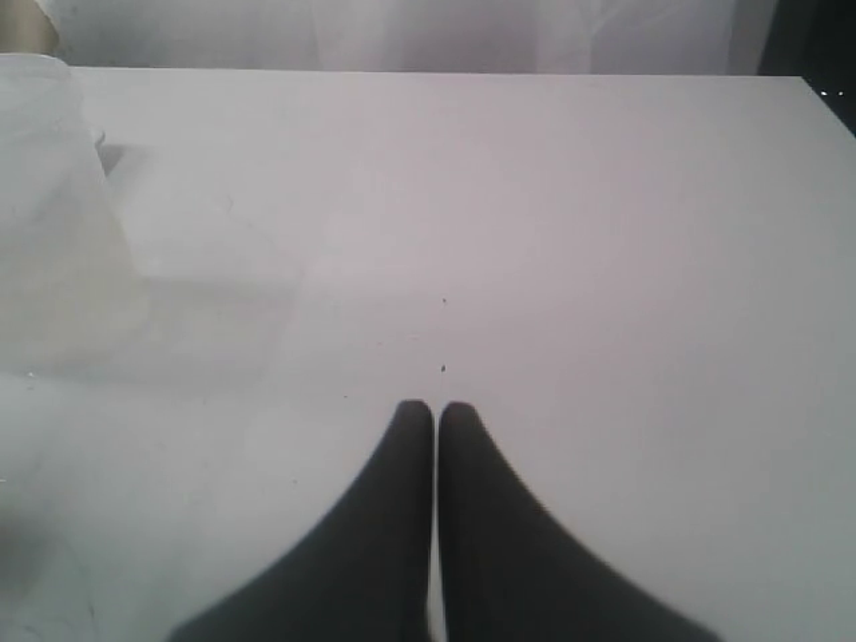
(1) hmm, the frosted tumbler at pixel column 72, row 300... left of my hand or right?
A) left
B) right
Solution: A
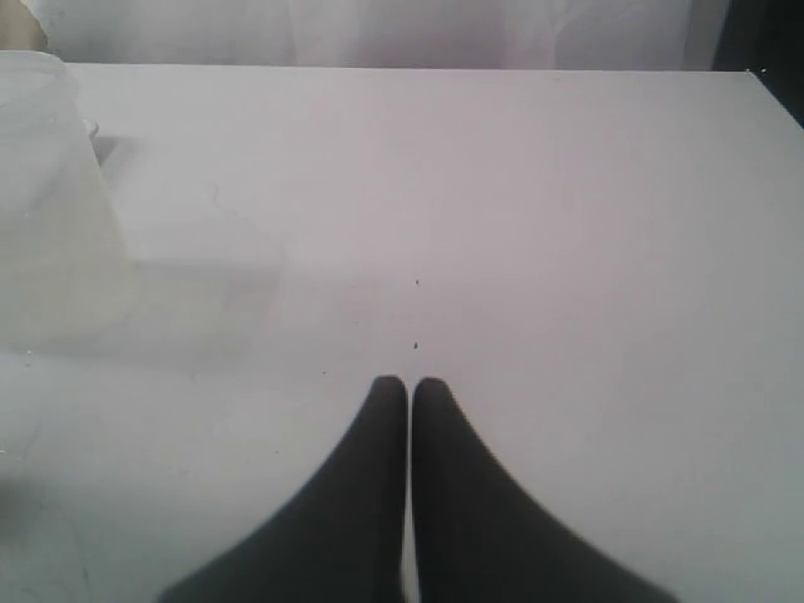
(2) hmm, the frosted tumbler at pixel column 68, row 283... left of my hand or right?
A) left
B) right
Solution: A
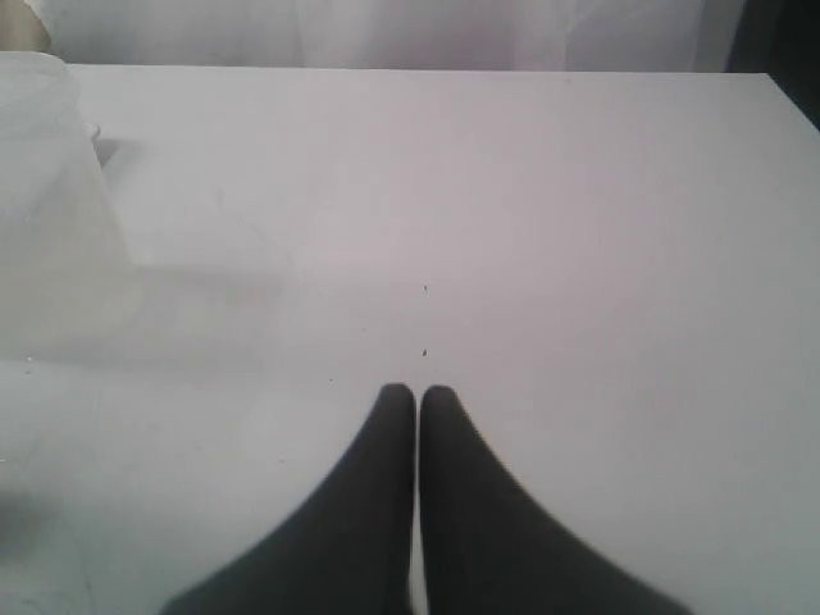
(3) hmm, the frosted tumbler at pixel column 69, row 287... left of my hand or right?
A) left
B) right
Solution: A
